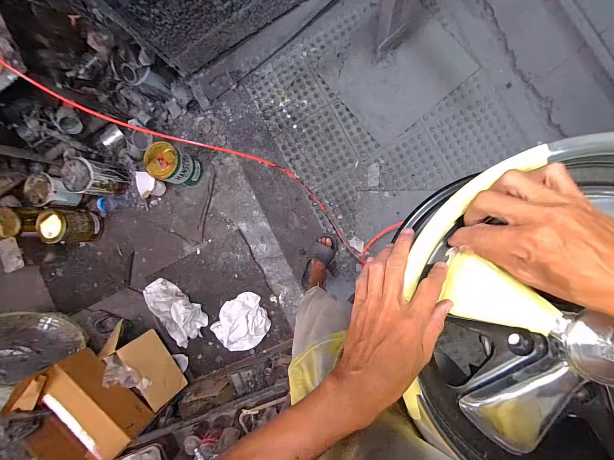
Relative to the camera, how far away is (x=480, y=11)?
107.3 centimetres

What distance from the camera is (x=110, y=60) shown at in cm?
106.7

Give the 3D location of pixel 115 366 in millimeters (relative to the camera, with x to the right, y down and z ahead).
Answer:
(-857, 612, 1226)

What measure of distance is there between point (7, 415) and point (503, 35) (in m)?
2.44

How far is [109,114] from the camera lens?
1.25 metres

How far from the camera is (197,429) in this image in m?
0.99

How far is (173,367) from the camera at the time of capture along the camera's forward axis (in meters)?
1.35

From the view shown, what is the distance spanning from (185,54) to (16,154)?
88.1 cm

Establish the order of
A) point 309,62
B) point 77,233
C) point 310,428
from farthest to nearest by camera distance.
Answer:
1. point 77,233
2. point 309,62
3. point 310,428

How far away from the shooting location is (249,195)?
1.31 meters

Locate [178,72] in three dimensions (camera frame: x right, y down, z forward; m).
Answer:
(-0.576, -0.709, 1.234)

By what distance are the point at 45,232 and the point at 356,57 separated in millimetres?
1599

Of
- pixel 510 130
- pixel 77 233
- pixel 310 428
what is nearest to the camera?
pixel 310 428

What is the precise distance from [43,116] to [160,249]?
0.72 meters

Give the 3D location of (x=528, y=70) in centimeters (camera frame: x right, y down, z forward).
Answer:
(82.2, -59.1, 101.7)

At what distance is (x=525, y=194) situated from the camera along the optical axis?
9.74 inches

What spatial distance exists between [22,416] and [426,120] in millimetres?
2085

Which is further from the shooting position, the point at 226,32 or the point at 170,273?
the point at 170,273

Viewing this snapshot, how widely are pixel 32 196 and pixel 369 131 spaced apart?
4.987 ft

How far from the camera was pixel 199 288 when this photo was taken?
4.508ft

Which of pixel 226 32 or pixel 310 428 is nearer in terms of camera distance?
pixel 310 428

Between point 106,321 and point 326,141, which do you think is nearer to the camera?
point 326,141

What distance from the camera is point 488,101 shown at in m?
1.11
